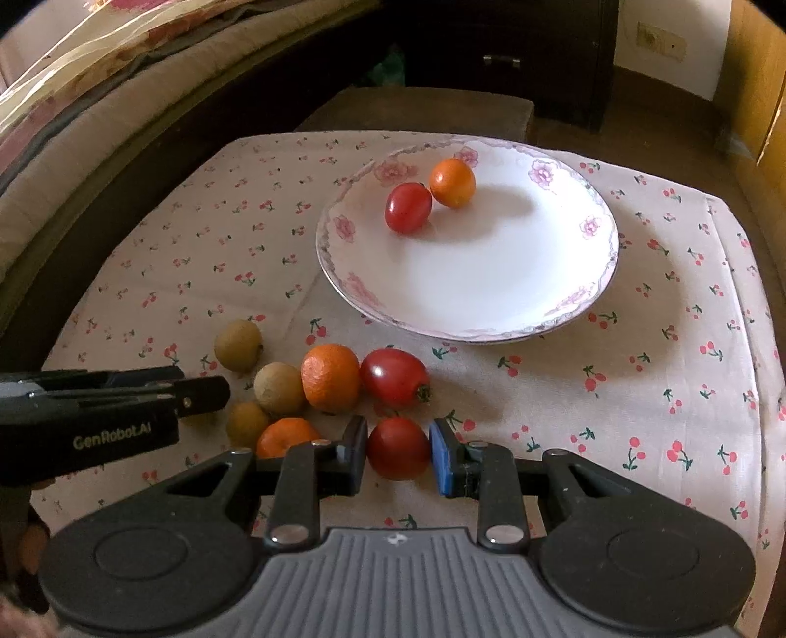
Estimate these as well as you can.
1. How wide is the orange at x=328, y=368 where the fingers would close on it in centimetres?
2.9 cm.
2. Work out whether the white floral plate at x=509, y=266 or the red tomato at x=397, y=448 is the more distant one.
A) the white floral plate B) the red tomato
A
